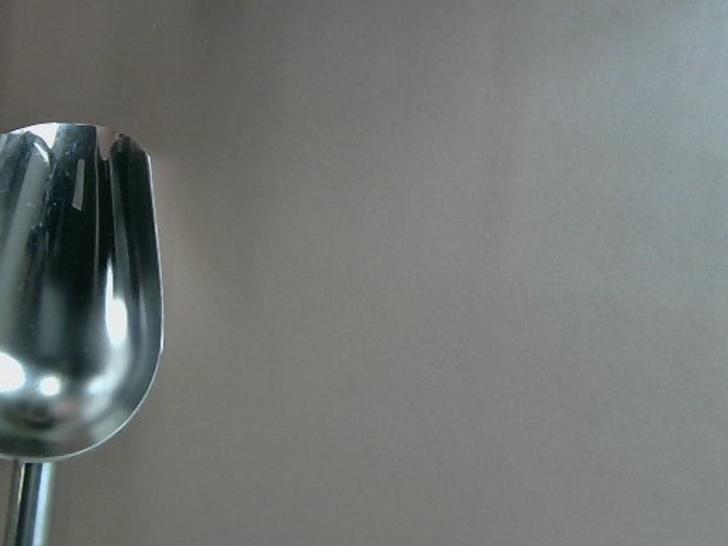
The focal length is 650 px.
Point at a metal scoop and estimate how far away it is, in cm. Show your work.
Location: (44, 344)
Edges: (9, 458), (106, 129)
Size in pixels = sqrt((106 - 9)^2 + (458 - 129)^2) = 343 px
Physical size ≈ 14.8 cm
Depth = focal length * physical size / size in pixels = 650 * 14.8 / 343 = 28.0 cm
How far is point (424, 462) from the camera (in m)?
0.330
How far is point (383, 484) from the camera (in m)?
0.329
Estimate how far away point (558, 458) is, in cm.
33.6
